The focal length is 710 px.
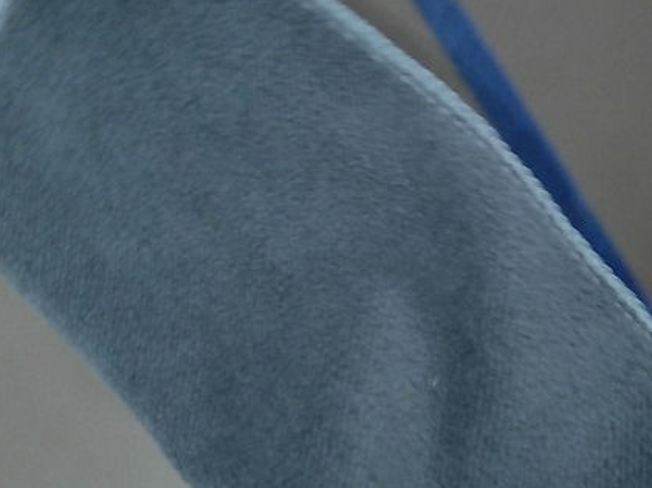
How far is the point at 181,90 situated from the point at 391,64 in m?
0.063

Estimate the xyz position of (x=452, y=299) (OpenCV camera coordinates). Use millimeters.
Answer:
(36, 16, 198)

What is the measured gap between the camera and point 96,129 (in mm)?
224

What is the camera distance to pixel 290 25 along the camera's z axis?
20.1 centimetres

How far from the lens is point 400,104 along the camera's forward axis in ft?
0.637

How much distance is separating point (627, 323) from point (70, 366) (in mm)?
178

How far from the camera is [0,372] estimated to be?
25.8cm

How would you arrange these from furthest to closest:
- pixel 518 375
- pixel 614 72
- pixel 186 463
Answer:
pixel 186 463 → pixel 518 375 → pixel 614 72

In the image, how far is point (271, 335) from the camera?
218 millimetres

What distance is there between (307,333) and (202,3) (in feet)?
0.324

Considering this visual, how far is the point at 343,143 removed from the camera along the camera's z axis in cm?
20.2

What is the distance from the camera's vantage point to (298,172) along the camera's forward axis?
20.7 cm

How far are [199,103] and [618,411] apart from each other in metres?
0.146

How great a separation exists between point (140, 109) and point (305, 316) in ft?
0.258

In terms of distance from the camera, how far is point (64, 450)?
0.259m

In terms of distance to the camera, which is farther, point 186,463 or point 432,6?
point 186,463

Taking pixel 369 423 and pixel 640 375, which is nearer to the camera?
pixel 640 375

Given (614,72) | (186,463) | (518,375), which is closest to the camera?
(614,72)

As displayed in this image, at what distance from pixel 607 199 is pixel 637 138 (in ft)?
0.054

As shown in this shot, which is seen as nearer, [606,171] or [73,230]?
[606,171]

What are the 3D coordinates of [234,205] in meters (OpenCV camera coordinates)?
(-0.027, -0.011, 0.215)

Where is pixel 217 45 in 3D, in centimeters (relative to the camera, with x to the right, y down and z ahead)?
(-3.0, -5.6, 20.7)

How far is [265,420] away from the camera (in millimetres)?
218
